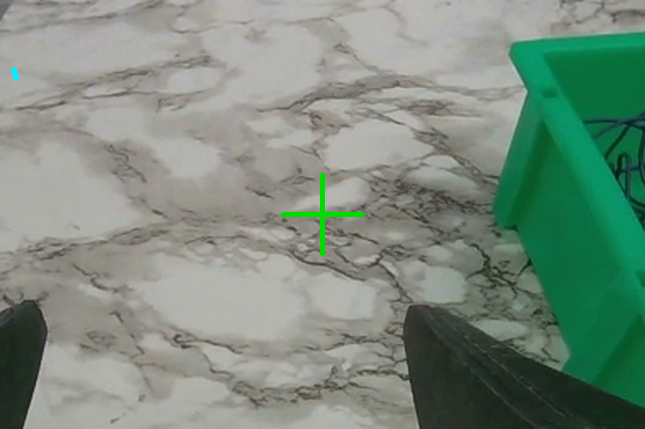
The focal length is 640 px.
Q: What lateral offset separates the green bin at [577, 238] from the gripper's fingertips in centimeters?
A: Right 13.0 cm
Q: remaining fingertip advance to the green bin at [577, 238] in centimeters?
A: 7.6 cm
